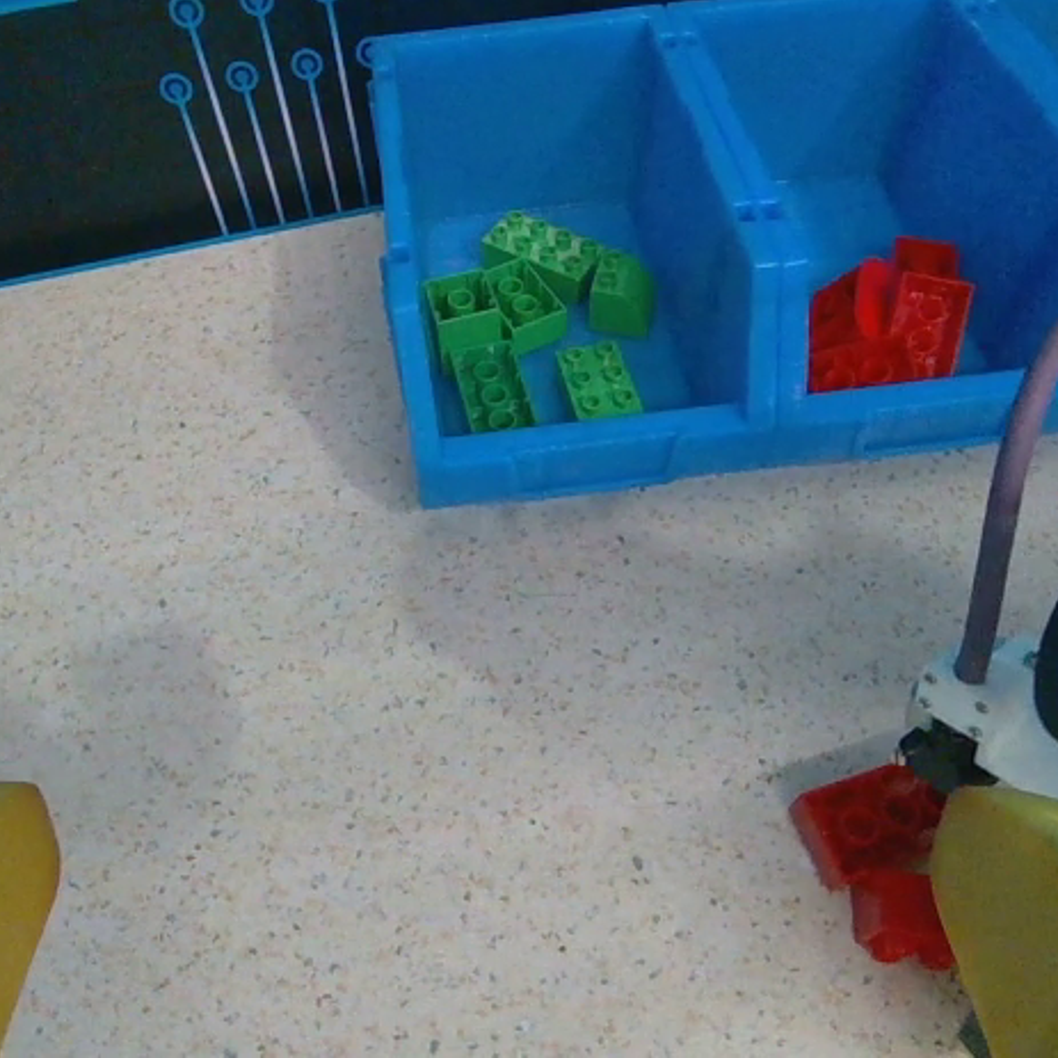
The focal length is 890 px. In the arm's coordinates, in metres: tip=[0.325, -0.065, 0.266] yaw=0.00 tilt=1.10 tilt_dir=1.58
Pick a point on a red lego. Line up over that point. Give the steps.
Red lego: at (894, 910)
Spot straight below the gripper: (513, 1050)
Error right in the picture ≈ 0.128 m
Error up in the picture ≈ 0.039 m
Picture right, in the arm's axes = (cos(yaw), sin(yaw)) = (cos(0.00), sin(0.00)) = (1.000, 0.000)
Picture up, in the arm's axes = (-sin(yaw), cos(yaw)) = (0.000, 1.000)
Move = error right · picture right + error up · picture up = 0.128 · (1.000, 0.000) + 0.039 · (0.000, 1.000) = (0.128, 0.039) m
Target = tip + move = (0.325, -0.065) + (0.128, 0.039) = (0.453, -0.026) m
Distance to move = √(0.128² + 0.039²) = 0.134 m
Lined up already (within 0.02 m)? 0.134 ≥ 0.02, so no
